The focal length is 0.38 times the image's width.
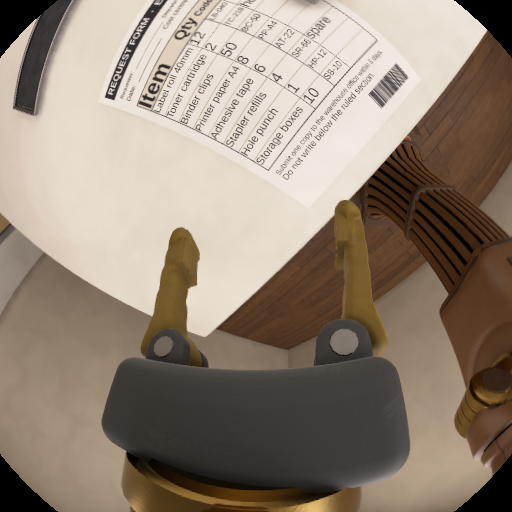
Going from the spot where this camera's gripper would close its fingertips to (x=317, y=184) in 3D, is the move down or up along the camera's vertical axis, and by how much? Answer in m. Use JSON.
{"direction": "up", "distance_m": 0.087}

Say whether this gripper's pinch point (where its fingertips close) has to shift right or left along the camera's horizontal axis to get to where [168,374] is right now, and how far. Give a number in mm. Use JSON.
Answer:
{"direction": "left", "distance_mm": 28}

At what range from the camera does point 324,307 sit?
5.708 ft

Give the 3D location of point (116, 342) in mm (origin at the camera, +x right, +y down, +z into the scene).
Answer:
(-1312, 814, 1380)

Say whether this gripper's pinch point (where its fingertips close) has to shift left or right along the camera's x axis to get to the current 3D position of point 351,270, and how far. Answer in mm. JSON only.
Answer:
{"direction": "right", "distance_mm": 37}

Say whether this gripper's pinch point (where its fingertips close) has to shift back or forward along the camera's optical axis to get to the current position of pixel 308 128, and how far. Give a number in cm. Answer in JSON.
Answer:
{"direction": "forward", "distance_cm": 7.9}

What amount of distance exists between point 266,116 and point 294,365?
2.599m

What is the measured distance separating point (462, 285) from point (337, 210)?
438mm

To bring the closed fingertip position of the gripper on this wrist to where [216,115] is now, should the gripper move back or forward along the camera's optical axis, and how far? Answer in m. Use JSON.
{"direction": "forward", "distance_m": 0.072}

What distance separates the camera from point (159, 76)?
16.1cm

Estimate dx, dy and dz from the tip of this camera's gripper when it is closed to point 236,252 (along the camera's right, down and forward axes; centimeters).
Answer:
(-4.0, 1.2, 23.0)

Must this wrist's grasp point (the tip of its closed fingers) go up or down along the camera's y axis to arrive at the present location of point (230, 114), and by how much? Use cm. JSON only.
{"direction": "up", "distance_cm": 16.5}

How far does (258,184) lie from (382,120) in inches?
8.39

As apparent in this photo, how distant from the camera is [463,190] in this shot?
0.810m

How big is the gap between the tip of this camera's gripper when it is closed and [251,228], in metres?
0.195

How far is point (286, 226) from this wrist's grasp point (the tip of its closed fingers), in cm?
19.5

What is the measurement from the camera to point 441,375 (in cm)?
74.5

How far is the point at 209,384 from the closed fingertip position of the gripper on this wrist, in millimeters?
108

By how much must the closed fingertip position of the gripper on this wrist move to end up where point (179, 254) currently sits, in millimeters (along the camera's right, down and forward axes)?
(-50, 18, -22)

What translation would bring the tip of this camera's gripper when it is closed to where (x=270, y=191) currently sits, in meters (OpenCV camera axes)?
(0.018, -0.078, 0.147)
